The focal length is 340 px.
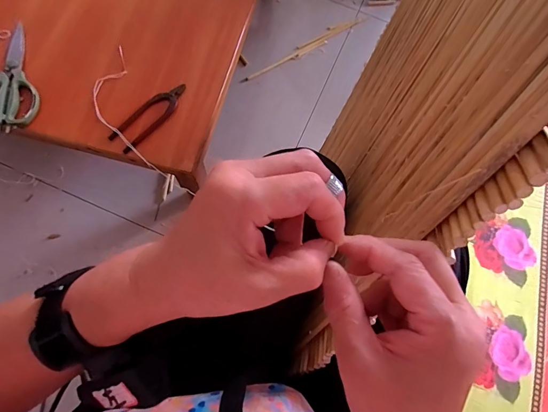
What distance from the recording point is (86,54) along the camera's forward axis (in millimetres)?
624

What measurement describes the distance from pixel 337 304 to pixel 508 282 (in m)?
0.74

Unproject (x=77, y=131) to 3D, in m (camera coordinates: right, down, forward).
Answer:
(-0.330, -0.125, 0.577)

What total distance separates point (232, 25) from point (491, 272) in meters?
0.73

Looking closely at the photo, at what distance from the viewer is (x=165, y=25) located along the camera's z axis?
65.3 cm

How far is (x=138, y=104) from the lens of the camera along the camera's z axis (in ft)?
1.95

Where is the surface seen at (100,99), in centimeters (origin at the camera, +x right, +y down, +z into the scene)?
(-29.9, -18.3, 59.3)

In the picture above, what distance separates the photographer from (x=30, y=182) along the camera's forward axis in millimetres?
789

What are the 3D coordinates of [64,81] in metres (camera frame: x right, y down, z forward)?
(-0.369, -0.220, 0.608)

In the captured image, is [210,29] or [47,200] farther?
[47,200]

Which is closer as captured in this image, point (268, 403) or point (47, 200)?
point (268, 403)

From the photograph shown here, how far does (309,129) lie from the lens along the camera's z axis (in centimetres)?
86.5

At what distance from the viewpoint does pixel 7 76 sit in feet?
1.93

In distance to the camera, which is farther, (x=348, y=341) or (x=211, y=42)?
(x=211, y=42)

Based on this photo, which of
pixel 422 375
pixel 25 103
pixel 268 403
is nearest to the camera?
pixel 422 375

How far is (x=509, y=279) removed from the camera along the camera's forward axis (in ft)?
2.44

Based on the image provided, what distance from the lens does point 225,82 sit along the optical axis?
0.63 m

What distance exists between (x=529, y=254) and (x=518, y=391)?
29.0cm

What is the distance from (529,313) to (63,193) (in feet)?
3.44

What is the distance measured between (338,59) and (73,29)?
0.62 m

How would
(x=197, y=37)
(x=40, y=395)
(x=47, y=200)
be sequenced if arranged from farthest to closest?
(x=47, y=200)
(x=197, y=37)
(x=40, y=395)

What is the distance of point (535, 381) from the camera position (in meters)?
0.69

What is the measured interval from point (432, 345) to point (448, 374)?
1.5 centimetres
